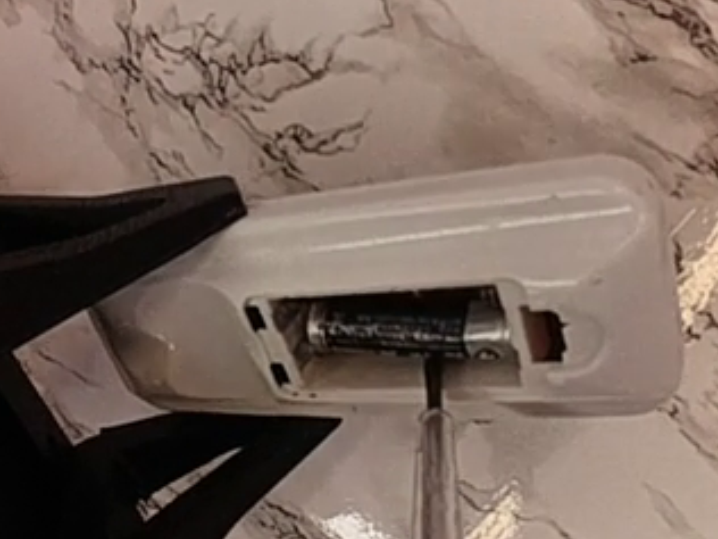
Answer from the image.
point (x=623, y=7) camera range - 22.8 centimetres.
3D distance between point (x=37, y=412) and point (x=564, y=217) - 14.2 centimetres.
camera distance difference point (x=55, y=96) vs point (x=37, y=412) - 10.7 centimetres.
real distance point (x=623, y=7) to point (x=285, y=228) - 14.9 centimetres.
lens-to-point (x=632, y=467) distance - 21.7 centimetres.
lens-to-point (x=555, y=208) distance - 11.8 centimetres.
